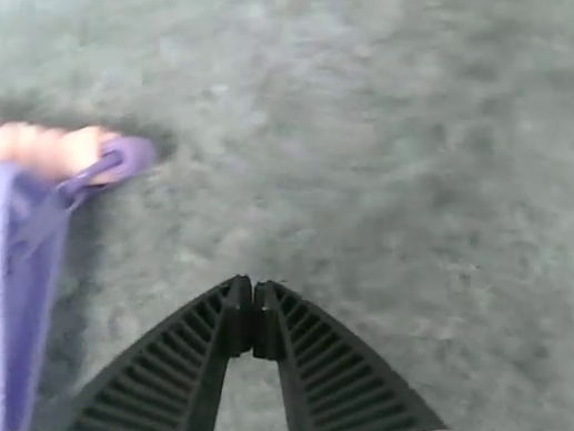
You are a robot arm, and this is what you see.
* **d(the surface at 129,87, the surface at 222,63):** 2.9cm
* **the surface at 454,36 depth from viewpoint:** 14.4cm
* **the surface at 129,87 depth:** 15.2cm
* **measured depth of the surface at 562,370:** 12.8cm
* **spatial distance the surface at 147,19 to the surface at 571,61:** 12.5cm
